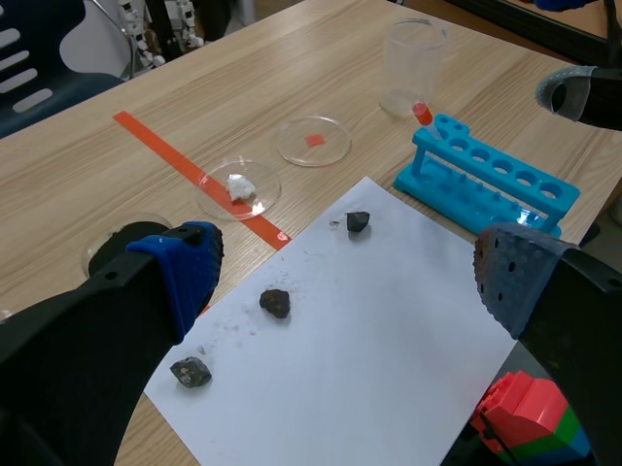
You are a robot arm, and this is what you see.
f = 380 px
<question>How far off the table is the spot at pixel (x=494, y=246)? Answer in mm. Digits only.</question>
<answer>215</answer>
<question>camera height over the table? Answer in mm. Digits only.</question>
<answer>303</answer>
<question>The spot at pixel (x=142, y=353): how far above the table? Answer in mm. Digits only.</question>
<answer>217</answer>
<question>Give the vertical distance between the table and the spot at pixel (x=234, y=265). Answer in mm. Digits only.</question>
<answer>0</answer>
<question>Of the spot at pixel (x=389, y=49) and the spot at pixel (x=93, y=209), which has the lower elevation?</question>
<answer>spot at pixel (x=93, y=209)</answer>
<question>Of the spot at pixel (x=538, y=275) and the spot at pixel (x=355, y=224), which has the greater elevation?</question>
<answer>spot at pixel (x=538, y=275)</answer>
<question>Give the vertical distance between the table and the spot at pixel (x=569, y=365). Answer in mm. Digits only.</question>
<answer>217</answer>
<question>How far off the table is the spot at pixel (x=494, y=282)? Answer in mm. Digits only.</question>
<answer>208</answer>
